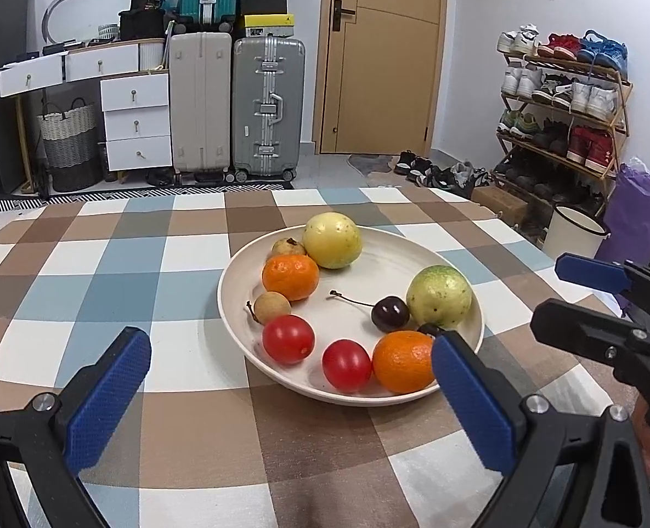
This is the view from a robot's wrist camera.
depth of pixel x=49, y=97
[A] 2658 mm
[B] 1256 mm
B
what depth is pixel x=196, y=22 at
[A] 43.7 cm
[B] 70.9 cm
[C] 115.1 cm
C
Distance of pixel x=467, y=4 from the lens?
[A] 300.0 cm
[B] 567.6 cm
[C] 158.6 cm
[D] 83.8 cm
C
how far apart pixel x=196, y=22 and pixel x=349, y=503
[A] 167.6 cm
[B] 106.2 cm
A
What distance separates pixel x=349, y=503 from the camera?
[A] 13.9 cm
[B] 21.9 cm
A
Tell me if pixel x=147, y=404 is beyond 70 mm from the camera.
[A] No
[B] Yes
B
